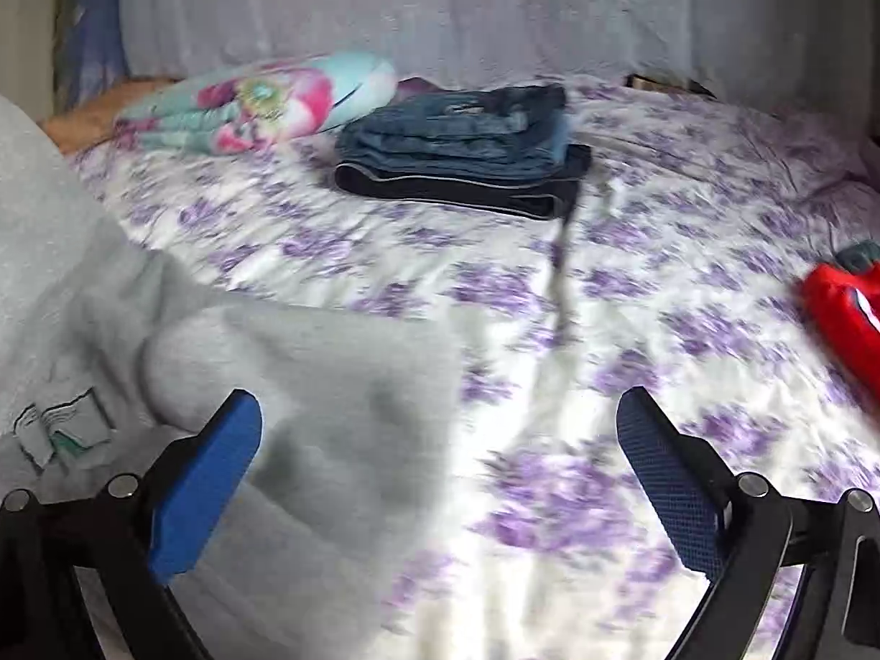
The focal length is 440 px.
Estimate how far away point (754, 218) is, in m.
0.463
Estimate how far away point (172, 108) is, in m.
0.615
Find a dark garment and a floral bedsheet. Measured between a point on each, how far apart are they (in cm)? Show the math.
Dark garment: pixel (547, 199), depth ~ 42.6 cm
Floral bedsheet: pixel (547, 591), depth ~ 12.5 cm
Offset in the image plane ~ 19.8 cm
Depth offset = 42.6 - 12.5 = 30.1 cm
Total distance = sqrt(offset in the image plane**2 + depth offset**2) = sqrt(19.8**2 + 30.1**2) = 36.0 cm
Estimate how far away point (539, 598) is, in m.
0.123
